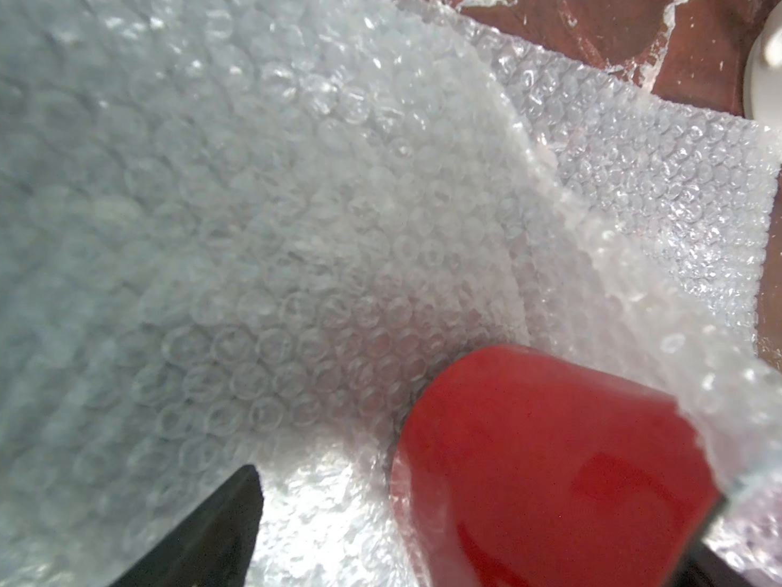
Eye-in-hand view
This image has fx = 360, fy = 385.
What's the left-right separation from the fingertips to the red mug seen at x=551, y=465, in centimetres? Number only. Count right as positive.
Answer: 2.8
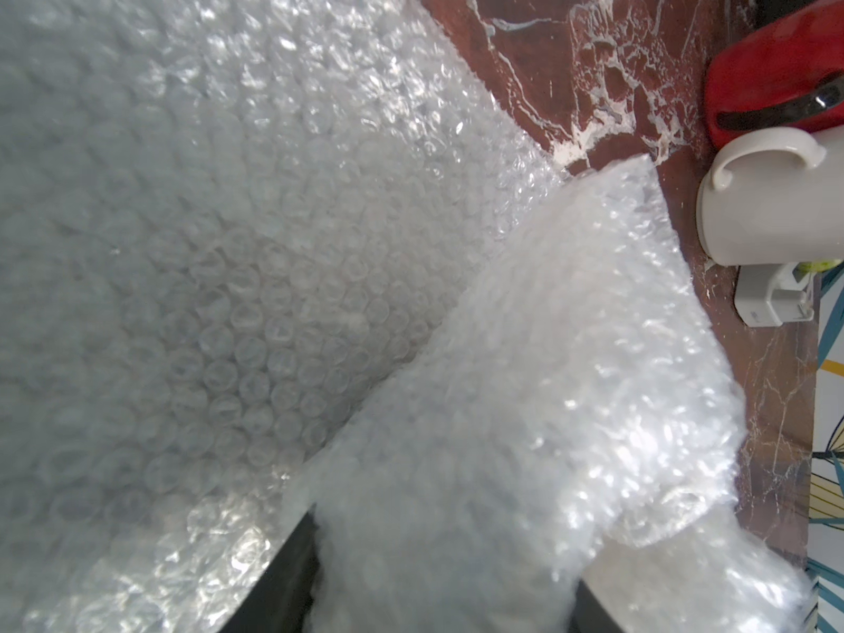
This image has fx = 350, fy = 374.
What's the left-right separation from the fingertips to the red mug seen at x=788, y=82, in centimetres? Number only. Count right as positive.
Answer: 25.5
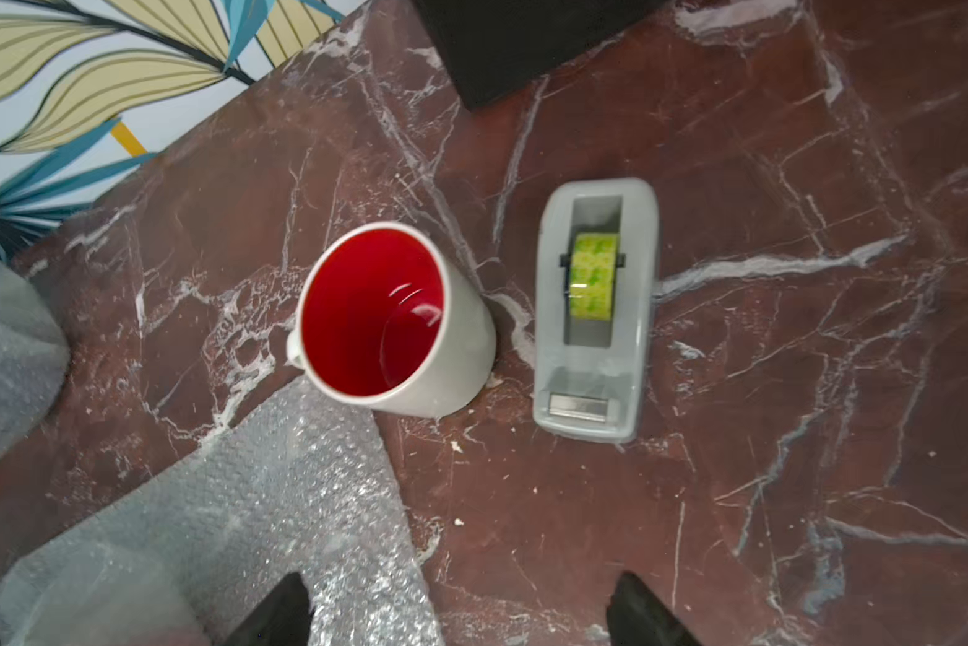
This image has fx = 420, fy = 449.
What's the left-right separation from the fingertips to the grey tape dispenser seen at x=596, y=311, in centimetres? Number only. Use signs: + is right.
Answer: 6.2
